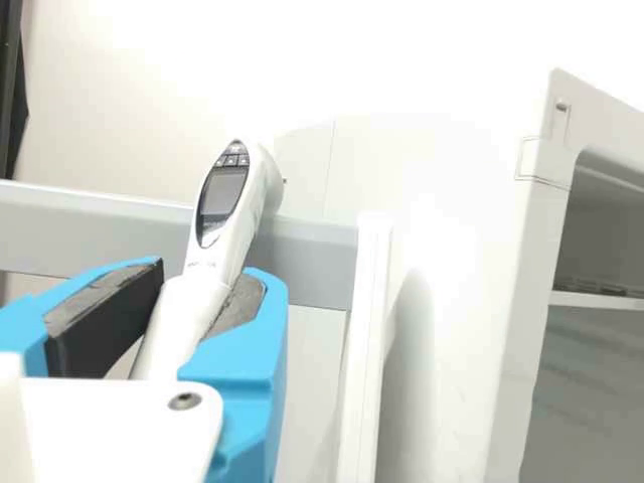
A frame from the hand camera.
Which is closest to the camera between the point at (478, 281) and the point at (330, 362)? the point at (478, 281)
Depth order question: does the point at (321, 330) come after the point at (169, 222) going away from the camera? yes
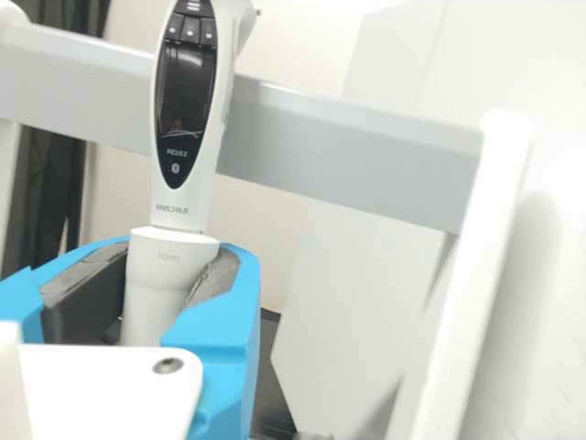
Which is closest to the camera between the point at (531, 415) and the pipette at (185, 102)? the pipette at (185, 102)
Depth order question: does the point at (252, 231) come after the grey bar at (348, 151) going away from the camera? yes
